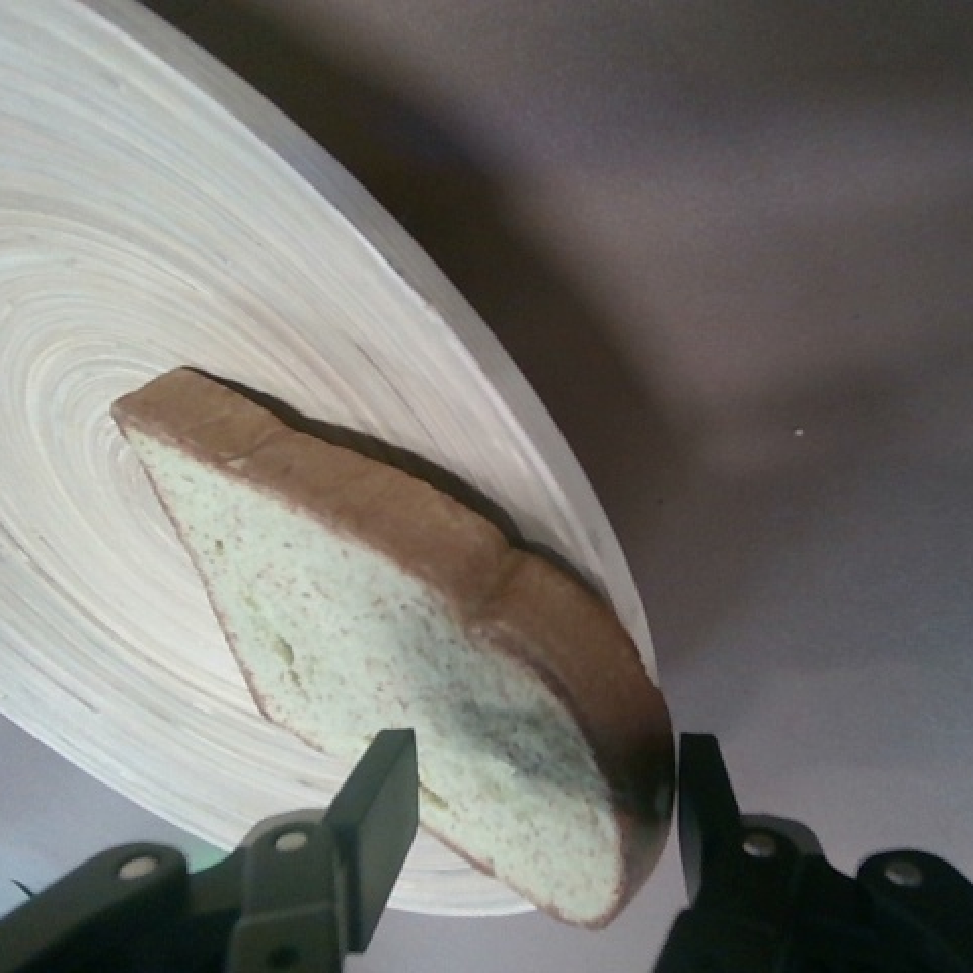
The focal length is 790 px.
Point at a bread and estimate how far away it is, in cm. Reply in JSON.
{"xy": [376, 607], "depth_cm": 15.5}
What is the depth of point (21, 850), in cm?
64.0
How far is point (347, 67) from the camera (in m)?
0.142
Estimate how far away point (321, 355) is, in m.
0.159
